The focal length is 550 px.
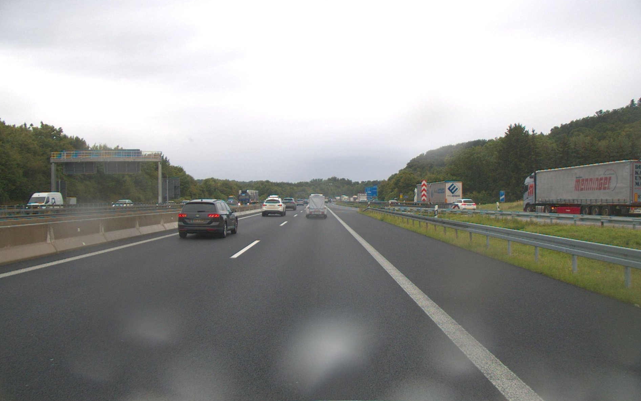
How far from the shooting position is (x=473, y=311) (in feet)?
25.1

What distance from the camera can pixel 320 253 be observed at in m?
15.3

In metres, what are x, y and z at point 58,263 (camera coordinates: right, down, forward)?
(-6.12, 1.41, 12.84)

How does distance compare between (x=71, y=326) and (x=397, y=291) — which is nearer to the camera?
(x=71, y=326)

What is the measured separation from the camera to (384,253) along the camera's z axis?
16.1 metres

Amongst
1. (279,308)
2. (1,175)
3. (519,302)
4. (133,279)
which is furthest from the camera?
(1,175)

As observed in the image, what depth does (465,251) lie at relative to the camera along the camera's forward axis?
16.7 m

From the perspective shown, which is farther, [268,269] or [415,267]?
[415,267]

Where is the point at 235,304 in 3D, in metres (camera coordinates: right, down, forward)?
(-1.25, 1.45, 8.07)

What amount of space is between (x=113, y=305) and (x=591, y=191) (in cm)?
4226

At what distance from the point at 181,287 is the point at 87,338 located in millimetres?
3644

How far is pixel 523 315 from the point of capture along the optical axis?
7450 millimetres

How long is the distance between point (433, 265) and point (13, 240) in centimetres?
993

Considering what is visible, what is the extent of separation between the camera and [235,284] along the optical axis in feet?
32.5

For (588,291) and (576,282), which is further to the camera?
(576,282)

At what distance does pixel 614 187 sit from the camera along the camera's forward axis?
39.8m

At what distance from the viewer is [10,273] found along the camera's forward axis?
36.3 feet

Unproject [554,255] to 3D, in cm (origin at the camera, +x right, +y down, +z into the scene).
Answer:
(658, 147, 1537)

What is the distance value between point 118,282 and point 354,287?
4.26m

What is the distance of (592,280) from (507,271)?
2.11 m

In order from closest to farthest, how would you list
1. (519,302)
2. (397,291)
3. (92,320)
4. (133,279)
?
(92,320)
(519,302)
(397,291)
(133,279)

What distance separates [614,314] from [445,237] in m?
14.0

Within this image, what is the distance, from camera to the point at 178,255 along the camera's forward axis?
14782mm
